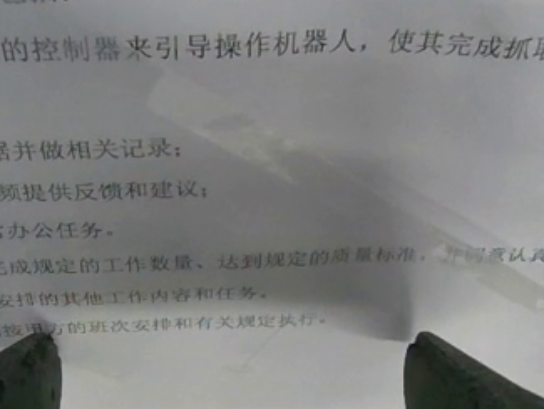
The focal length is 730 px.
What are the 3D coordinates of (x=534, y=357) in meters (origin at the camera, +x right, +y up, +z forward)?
(0.059, -0.035, 0.164)

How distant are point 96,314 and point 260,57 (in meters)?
0.062

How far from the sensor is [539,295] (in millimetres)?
150

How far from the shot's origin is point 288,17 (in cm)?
10.5

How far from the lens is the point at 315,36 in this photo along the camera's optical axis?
107mm

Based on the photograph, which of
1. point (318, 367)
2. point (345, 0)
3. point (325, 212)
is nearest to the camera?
point (345, 0)

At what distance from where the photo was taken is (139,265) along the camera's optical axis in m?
0.132

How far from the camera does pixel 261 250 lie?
0.133m

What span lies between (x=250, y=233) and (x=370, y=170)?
0.024 meters

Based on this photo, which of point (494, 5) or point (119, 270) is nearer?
point (494, 5)

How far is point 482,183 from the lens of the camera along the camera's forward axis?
129 mm

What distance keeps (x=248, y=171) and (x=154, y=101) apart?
2.0 centimetres

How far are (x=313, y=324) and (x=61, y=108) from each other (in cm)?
6.9

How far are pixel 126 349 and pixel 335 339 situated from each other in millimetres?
44

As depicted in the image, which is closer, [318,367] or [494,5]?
[494,5]

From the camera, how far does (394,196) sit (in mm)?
129

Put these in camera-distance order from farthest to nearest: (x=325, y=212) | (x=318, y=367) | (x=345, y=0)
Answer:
(x=318, y=367)
(x=325, y=212)
(x=345, y=0)

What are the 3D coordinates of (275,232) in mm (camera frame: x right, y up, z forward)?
(0, -5, 131)

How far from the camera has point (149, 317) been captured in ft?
0.466

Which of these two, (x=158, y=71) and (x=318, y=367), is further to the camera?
(x=318, y=367)

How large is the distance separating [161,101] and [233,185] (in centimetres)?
2.0

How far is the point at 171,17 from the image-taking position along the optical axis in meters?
0.103

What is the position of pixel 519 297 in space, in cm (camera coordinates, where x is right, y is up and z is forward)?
(5.1, -1.9, 15.0)
